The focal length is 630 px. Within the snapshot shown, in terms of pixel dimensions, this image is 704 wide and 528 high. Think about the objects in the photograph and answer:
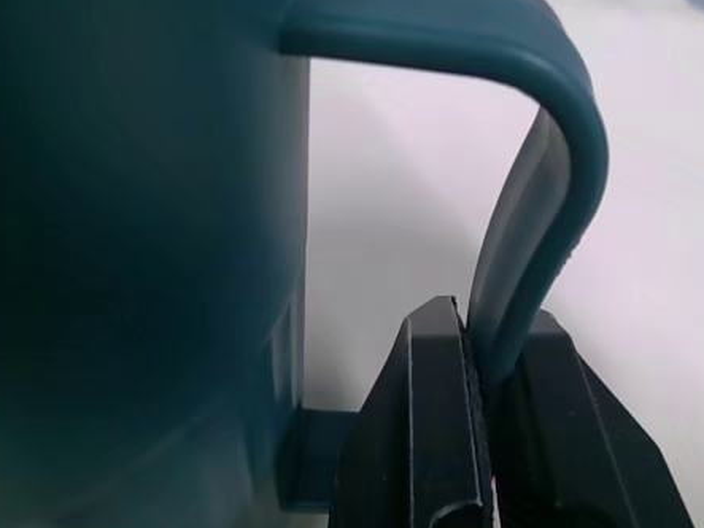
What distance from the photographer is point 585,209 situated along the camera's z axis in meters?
0.059

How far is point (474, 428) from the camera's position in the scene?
0.063 metres

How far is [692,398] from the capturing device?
13.9cm

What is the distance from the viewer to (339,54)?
0.192 ft

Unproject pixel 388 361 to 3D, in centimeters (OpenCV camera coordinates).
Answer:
(0.4, 1.1, 7.3)

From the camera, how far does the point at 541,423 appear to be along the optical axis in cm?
6.2

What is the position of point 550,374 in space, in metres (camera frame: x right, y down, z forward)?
(0.022, 0.012, 0.067)

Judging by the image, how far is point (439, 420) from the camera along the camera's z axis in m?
0.063

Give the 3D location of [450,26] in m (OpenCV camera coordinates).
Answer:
(0.009, -0.022, 0.057)

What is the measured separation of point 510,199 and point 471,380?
2.1cm

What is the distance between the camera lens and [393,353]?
7.4cm

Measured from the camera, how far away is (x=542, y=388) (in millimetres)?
66

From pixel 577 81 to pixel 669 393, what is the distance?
0.359 feet

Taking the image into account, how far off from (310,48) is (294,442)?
0.059 m

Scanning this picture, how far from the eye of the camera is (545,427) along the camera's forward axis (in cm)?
6.2
